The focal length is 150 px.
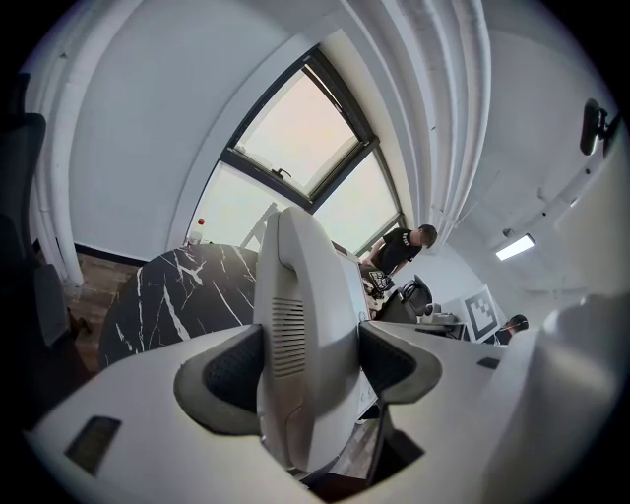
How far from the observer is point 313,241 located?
104 mm

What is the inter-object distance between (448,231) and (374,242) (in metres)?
1.209

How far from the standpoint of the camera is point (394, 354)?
6.7 cm

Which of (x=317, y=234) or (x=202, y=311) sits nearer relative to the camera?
(x=317, y=234)

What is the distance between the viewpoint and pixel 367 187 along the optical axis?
5.256 ft

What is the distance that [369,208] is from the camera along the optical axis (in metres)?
1.904

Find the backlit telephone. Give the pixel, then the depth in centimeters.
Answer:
[294, 324], 10.4 centimeters

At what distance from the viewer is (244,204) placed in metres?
1.113

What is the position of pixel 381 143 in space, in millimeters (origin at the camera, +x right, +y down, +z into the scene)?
(627, -985, 1113)

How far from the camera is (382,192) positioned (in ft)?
5.852

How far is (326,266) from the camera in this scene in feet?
0.332

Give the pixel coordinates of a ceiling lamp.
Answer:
[515,246]

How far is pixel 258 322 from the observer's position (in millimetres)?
103

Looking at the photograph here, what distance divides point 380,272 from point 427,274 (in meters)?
2.850

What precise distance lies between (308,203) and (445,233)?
217.3cm

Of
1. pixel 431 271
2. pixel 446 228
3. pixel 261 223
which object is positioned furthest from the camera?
pixel 431 271

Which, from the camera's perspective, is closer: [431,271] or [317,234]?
[317,234]

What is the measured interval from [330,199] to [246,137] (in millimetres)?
953

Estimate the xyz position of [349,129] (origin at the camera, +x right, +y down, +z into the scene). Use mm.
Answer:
(313, -1025, 1030)
